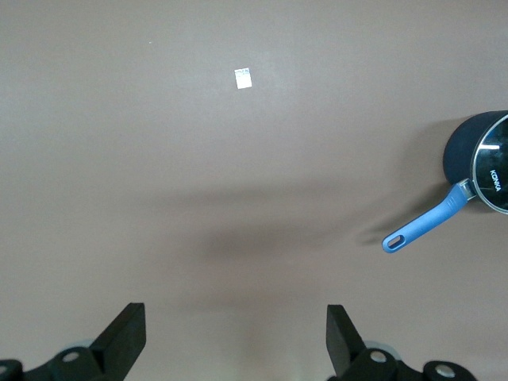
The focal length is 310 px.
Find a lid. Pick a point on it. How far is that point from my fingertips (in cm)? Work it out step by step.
Where the fingertips would meet: pixel (237, 310), depth ≈ 16.4 cm
Lid: pixel (490, 158), depth ≈ 46.5 cm
Forward = object depth − fingertip depth = 46.5 − 16.4 = 30.1 cm
Right of the fingertips ≈ 36.8 cm
Down from the fingertips ≈ -11.7 cm
Straight-line distance = √(forward² + right² + down²) = √(30.1² + 36.8² + (-11.7)²) = 49.0 cm
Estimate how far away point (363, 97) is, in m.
0.527
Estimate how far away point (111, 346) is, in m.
0.116
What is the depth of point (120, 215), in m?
0.564
